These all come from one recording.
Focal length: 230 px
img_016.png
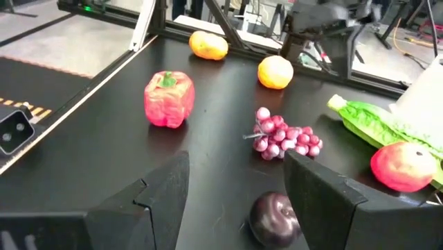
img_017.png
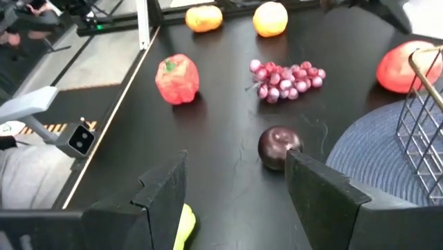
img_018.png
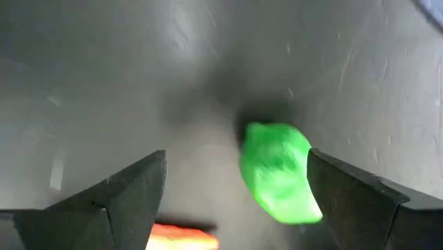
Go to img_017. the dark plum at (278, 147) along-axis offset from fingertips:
16 centimeters
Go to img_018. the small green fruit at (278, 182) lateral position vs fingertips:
2 centimeters right
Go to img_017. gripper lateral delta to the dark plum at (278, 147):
6 centimeters right
